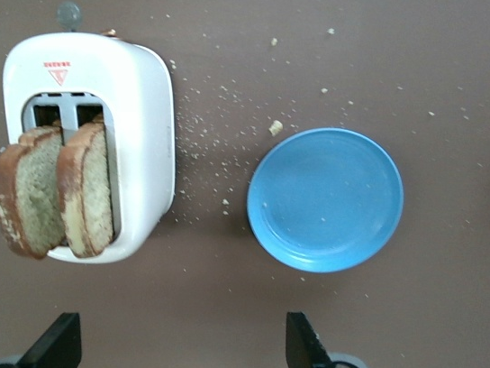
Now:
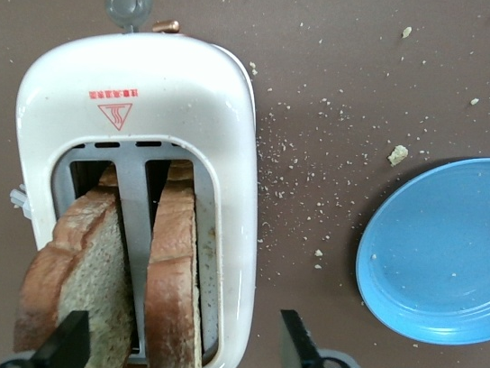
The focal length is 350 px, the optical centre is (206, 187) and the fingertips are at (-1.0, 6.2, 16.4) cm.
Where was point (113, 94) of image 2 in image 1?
[56, 64]
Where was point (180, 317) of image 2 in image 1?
[74, 167]
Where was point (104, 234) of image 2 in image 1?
[49, 146]
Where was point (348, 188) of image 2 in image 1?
[243, 152]
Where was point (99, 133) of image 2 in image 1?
[49, 87]
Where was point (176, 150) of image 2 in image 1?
[94, 98]
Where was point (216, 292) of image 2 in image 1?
[118, 188]
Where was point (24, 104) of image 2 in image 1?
[7, 70]
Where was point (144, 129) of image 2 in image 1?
[74, 85]
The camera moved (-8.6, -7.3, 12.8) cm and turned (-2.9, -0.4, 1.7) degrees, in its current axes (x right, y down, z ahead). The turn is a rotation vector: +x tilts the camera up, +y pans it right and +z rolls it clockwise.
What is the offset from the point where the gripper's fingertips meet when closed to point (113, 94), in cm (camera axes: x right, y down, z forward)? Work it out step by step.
Same point in image 1: (56, 64)
Lens distortion: small
Corrected for the turn = (56, 64) rotated by (2.9, 0.4, -1.7) degrees = (52, 49)
Parallax in x = 52 - 113 = -61 px
Pixels from centre = 52 - 206 = -154 px
Depth = (focal length · move right - pixels from centre · move ahead) / parallax = (350 · (-8.6) - (-154) · 12.8) / (-61) = (-3010 - (-1971.2)) / (-61) = -1038.8 / (-61) = 17.0 cm
Right of the camera = (x - centre x) · depth / focal length = (113 - 206) · 17.0 / 350 = -4.5 cm
Down from the camera = (y - centre y) · depth / focal length = (94 - 187) · 17.0 / 350 = -4.5 cm
Offset = (right, down, depth) - fingertips = (-4.5, -4.5, 17.0) - (-1.0, 6.2, 16.4) = (-3.5, -10.7, 0.6) cm
Between the fingers? no
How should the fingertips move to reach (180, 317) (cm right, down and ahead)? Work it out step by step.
Same point in image 1: (74, 167)
Lens distortion: small
Corrected for the turn = (74, 167) rotated by (2.9, 0.4, -1.7) degrees = (75, 153)
Parallax in y = 153 - 317 = -164 px
Pixels from centre = 153 - 187 = -34 px
Depth = (focal length · move down - pixels from centre · move ahead) / parallax = (350 · (-7.3) - (-34) · 12.8) / (-164) = (-2555 - (-435.2)) / (-164) = -2119.8 / (-164) = 12.9 cm
Right of the camera = (x - centre x) · depth / focal length = (180 - 206) · 12.9 / 350 = -1.0 cm
Down from the camera = (y - centre y) · depth / focal length = (317 - 187) · 12.9 / 350 = 4.8 cm
Offset = (right, down, depth) - fingertips = (-1.0, 4.8, 12.9) - (-1.0, 6.2, 16.4) = (0.0, -1.4, -3.5) cm
Between the fingers? maybe
